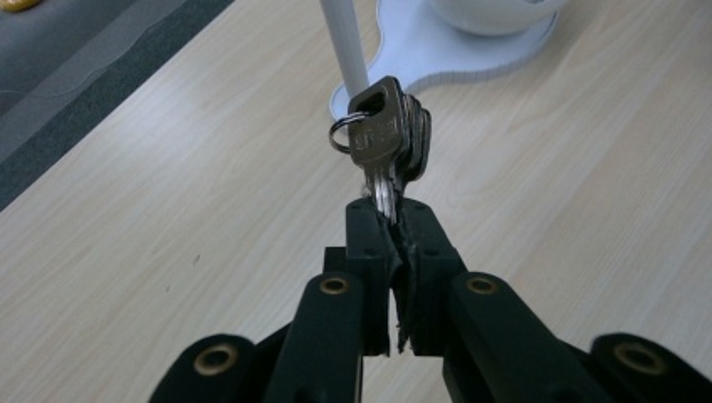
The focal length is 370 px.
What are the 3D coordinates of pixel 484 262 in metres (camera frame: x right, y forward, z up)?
(0.097, 0.274, -0.046)

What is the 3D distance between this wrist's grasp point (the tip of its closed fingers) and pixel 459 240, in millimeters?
185

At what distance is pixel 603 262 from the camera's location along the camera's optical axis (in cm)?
26.1

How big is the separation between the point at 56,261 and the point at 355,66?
325 millimetres

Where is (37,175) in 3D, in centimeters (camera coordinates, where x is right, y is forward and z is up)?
(-111.1, 126.1, 9.2)

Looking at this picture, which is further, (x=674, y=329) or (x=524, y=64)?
(x=524, y=64)

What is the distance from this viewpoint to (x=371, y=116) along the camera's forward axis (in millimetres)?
126

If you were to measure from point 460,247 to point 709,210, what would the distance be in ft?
0.584

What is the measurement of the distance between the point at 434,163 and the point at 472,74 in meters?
0.091

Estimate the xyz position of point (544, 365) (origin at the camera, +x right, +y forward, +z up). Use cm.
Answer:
(2.8, 5.3, -2.4)

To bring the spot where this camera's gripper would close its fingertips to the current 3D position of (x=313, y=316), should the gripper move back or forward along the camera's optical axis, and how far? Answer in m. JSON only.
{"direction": "back", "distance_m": 0.049}

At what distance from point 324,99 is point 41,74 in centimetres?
170.1

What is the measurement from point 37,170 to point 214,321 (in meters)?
1.419

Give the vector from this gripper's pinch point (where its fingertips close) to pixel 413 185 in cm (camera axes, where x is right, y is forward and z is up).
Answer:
(3.9, 19.2, 2.1)

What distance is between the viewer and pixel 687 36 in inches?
12.39

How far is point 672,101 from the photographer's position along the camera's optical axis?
0.296m

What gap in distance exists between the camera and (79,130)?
1.309m

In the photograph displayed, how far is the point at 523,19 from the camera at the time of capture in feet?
0.918

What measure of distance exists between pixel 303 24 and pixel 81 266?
32.2cm

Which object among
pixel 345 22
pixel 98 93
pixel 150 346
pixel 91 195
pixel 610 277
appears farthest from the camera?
pixel 98 93

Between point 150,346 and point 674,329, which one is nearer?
point 674,329

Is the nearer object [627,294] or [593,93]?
[627,294]

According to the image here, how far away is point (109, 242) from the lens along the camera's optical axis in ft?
1.092

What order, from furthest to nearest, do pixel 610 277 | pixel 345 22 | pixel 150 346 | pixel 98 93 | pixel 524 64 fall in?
pixel 98 93 > pixel 524 64 > pixel 150 346 > pixel 610 277 > pixel 345 22

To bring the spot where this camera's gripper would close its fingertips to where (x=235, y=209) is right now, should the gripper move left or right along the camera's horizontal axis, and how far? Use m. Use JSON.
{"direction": "left", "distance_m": 0.117}

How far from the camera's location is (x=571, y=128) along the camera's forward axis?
0.988 feet

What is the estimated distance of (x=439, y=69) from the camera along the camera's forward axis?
0.326 meters
